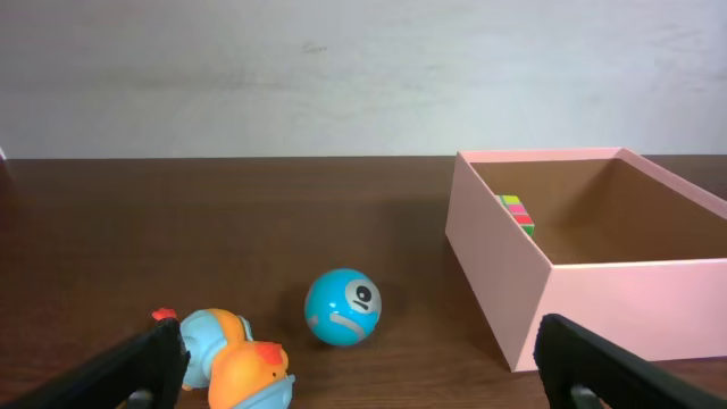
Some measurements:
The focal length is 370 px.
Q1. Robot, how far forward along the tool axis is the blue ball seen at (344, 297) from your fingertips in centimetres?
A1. 13.6 cm in the pointing direction.

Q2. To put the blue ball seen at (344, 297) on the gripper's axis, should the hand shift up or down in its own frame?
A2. Go down.

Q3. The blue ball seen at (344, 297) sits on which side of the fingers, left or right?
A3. Left, judging by the image.

